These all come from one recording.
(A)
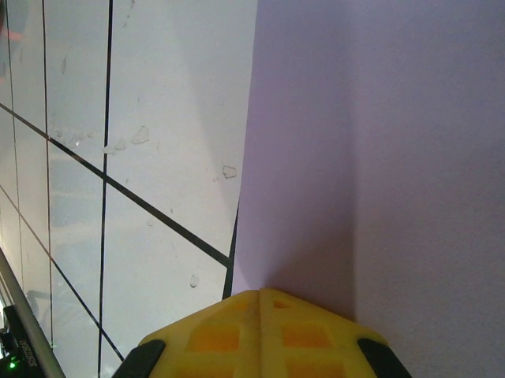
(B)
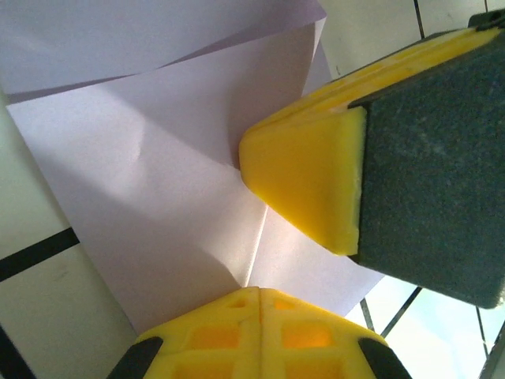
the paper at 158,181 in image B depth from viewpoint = 7.9 cm.
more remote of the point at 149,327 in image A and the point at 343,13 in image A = The point at 149,327 in image A.
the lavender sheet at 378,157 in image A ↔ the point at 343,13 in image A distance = 3.4 cm.
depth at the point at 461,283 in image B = 6.7 cm.
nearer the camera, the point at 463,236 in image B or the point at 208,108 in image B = The point at 463,236 in image B.
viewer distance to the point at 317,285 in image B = 11.4 cm.
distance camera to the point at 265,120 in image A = 8.8 cm.
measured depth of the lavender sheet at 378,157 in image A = 6.8 cm.
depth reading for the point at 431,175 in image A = 6.2 cm.
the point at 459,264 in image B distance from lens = 6.5 cm.
